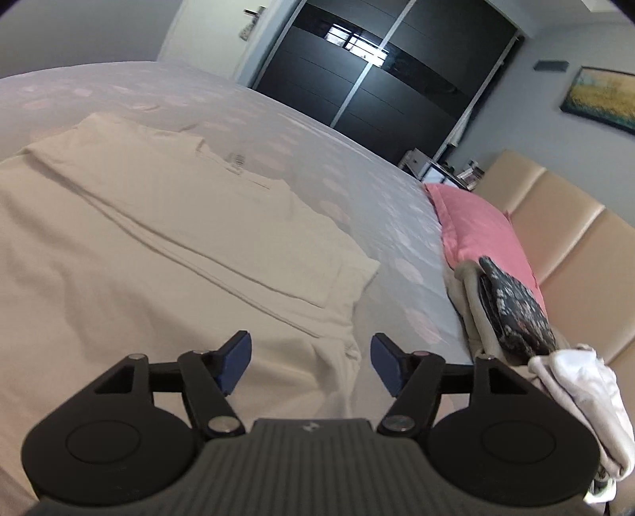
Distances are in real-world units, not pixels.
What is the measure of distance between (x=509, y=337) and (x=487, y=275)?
0.155 meters

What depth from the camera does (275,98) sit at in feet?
7.283

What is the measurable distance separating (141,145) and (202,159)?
11.0 cm

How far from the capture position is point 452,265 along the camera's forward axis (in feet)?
2.356

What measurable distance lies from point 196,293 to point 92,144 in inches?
11.92

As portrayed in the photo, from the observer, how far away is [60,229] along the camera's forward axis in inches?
8.15

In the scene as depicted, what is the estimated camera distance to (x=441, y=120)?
2.155 m

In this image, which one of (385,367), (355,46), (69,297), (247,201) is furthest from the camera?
(355,46)

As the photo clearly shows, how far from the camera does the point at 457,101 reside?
2.038 m

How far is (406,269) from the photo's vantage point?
1.797 feet

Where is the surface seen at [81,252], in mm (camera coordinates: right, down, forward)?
(-207, -14, 208)

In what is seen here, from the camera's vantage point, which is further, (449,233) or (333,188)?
(449,233)

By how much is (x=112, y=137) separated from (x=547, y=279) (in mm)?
1361

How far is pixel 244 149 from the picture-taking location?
1.962 feet

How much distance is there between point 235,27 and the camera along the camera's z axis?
5.959 feet

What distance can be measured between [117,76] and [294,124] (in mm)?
703

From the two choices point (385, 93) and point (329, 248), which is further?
point (385, 93)

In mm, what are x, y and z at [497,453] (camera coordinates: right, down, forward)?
(37, 37, 42)

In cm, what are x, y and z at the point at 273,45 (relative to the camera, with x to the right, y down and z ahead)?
(-32.4, -184.6, 195.5)

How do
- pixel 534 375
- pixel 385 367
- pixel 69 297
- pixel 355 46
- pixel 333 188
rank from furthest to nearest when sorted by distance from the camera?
pixel 355 46 → pixel 333 188 → pixel 534 375 → pixel 69 297 → pixel 385 367

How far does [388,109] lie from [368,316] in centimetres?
233.6

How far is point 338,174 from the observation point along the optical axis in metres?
0.807

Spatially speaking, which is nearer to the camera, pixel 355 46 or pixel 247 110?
pixel 247 110
